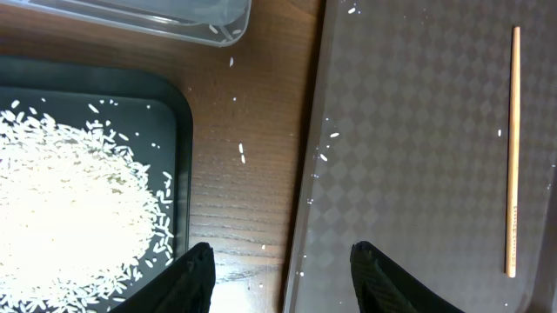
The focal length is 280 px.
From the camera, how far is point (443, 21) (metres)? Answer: Depth: 0.236 metres.
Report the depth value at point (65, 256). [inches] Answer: Around 6.6 inches.
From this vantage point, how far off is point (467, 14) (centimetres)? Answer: Roughly 24.3 centimetres.
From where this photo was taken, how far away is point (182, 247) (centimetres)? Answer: Depth: 18.9 centimetres.
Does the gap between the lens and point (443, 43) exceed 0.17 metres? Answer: yes
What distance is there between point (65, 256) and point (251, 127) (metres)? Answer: approx 0.140 metres
